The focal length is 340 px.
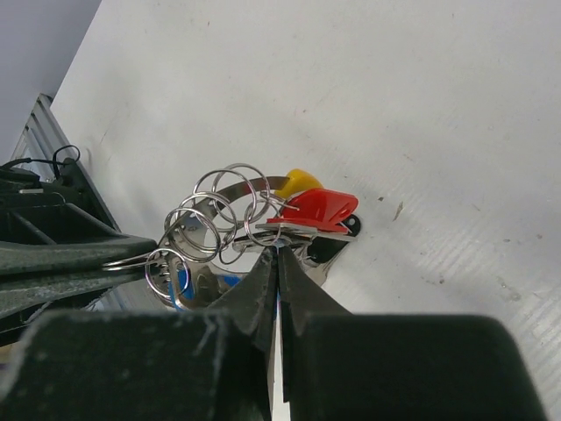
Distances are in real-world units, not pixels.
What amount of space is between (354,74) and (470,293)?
0.634 ft

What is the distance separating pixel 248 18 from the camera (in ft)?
1.207

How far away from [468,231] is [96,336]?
240 mm

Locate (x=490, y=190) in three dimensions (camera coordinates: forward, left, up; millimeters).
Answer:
(222, -137, 15)

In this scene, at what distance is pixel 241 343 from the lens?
42mm

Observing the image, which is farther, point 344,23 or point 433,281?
point 344,23

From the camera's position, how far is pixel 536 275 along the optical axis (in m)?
0.203

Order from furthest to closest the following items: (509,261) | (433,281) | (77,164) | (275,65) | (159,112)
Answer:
(77,164)
(159,112)
(275,65)
(433,281)
(509,261)

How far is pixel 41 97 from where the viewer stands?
643mm

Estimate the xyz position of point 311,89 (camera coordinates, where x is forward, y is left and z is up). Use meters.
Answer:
(0.310, -0.027, 0.112)

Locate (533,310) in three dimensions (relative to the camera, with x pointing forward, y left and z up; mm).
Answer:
(201, -150, -58)

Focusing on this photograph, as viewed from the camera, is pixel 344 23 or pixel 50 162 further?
pixel 50 162

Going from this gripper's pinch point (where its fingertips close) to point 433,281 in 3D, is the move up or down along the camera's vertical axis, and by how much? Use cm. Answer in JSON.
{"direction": "down", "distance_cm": 3.0}

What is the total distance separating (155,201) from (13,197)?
25.2 cm

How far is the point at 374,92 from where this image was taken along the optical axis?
276 mm

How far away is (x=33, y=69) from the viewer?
61.4cm

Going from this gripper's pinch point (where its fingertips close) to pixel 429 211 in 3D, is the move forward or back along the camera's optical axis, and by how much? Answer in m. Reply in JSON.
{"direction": "forward", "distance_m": 0.092}

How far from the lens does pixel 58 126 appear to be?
0.587 meters

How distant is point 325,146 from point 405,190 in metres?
0.079

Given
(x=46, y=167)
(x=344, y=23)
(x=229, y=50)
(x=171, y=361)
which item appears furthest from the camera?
(x=46, y=167)

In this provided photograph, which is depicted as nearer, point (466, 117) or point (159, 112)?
point (466, 117)

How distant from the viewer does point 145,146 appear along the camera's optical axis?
17.26 inches

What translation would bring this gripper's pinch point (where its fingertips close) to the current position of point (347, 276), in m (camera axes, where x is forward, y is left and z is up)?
(0.117, -0.053, -0.032)

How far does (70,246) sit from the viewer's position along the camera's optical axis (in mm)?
119

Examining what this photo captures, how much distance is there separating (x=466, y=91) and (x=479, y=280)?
131 millimetres

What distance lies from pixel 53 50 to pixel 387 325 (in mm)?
783

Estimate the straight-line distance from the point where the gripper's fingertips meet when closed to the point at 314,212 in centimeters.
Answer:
2.4
